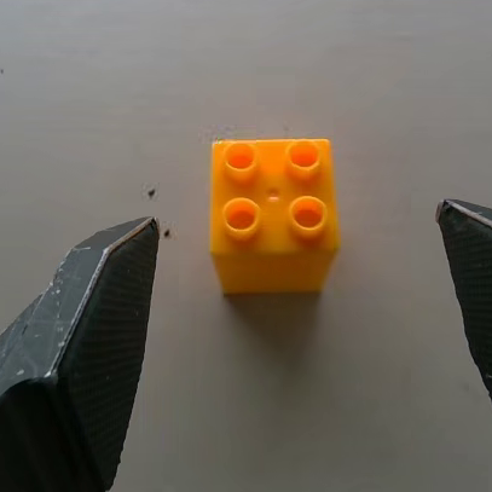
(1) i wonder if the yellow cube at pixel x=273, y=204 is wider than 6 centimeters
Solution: no
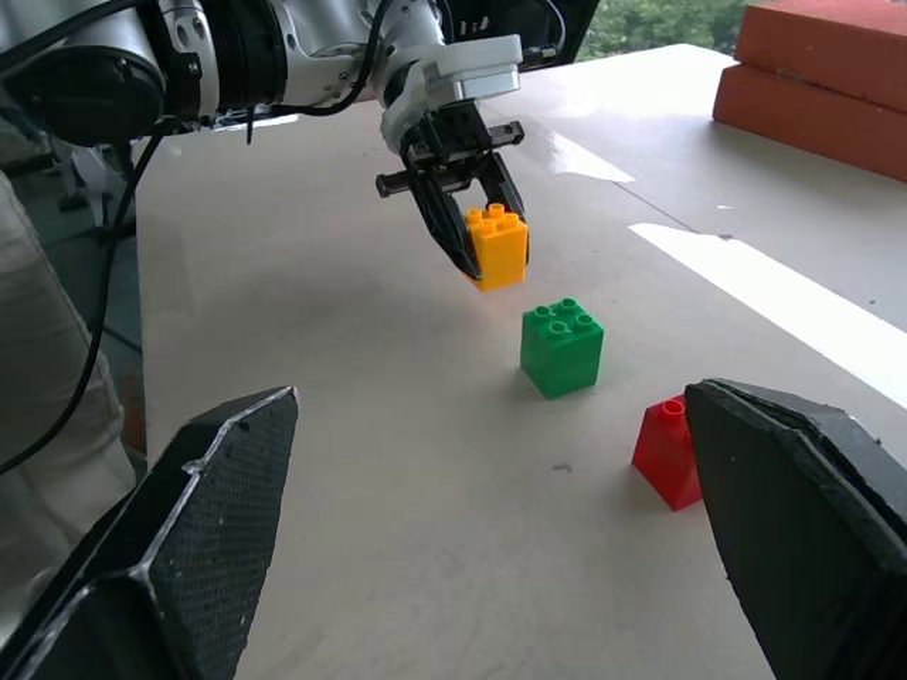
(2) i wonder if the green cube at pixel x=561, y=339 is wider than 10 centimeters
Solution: no
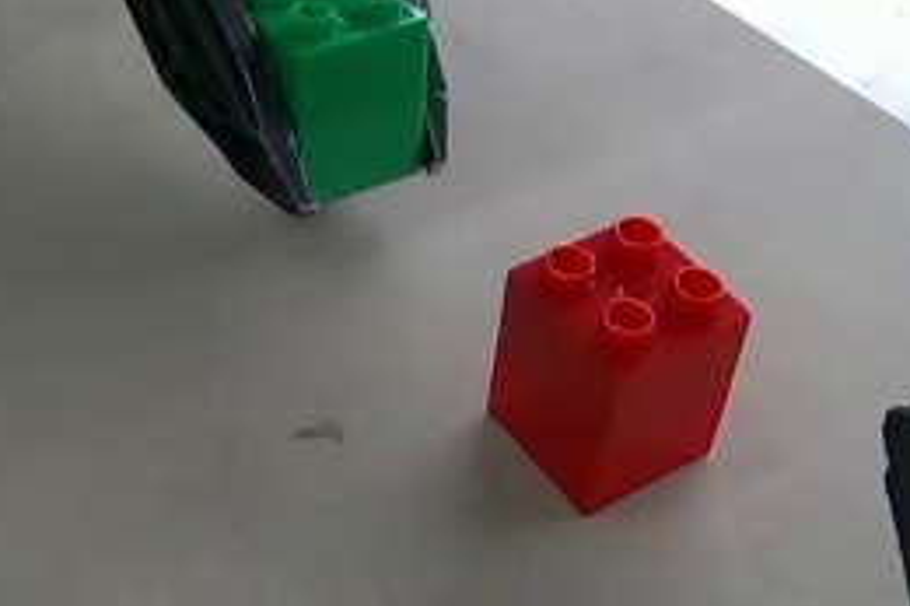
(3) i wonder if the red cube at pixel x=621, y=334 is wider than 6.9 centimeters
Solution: no
